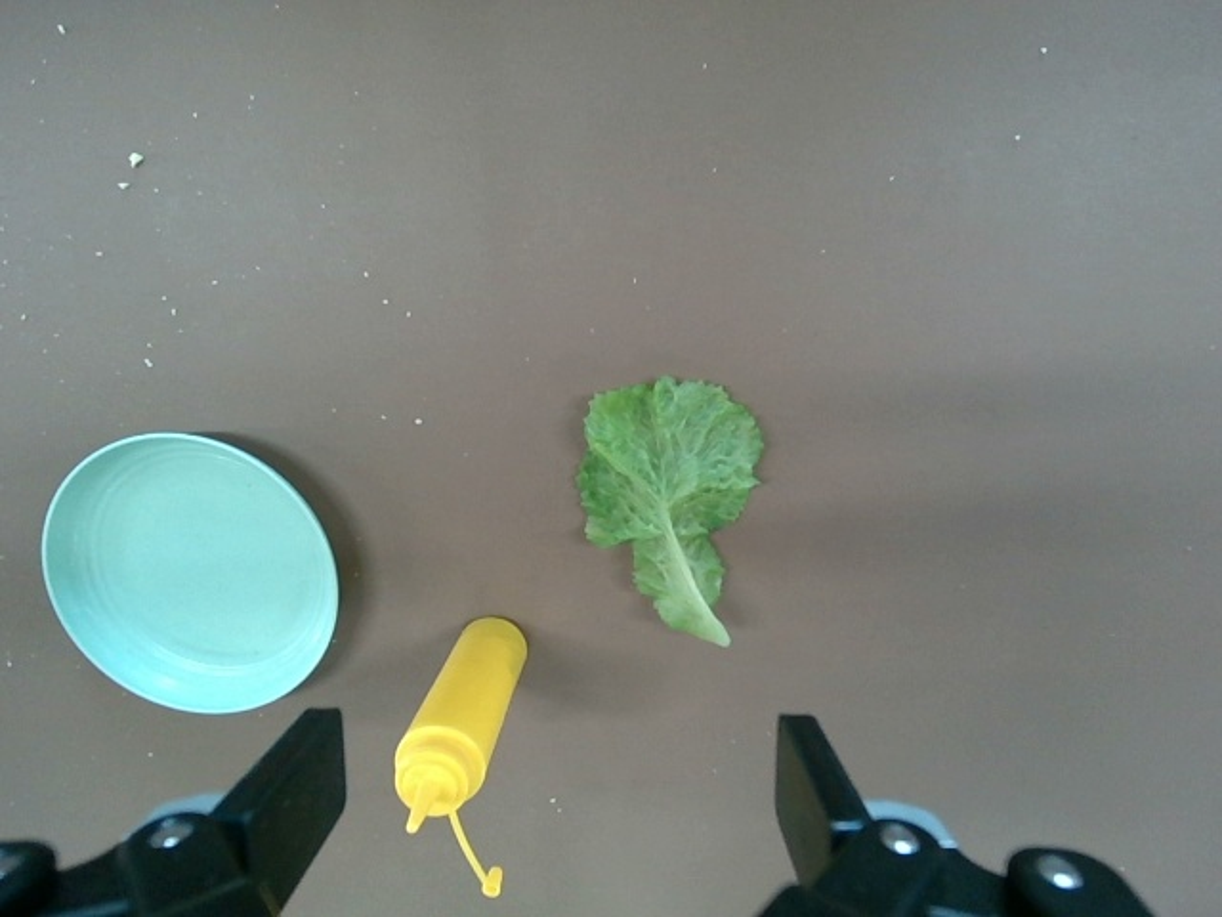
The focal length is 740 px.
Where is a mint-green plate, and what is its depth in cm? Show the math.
Location: (188, 564)
Edges: (44, 573), (335, 573)
Size in the image = 335 - 44 = 291 px
True size ≈ 19.8 cm
Depth = focal length * true size / size in the image = 740 * 19.8 / 291 = 50.4 cm
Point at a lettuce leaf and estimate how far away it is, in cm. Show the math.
Location: (669, 467)
Edges: (645, 593), (685, 381)
Size in the image = sqrt((685 - 645)^2 + (593 - 381)^2) = 216 px
True size ≈ 13.8 cm
Depth = focal length * true size / size in the image = 740 * 13.8 / 216 = 47.3 cm
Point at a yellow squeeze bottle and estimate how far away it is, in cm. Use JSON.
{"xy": [443, 755], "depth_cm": 36.2}
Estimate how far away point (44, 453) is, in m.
0.494
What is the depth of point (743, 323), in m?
0.448
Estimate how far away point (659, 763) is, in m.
0.528
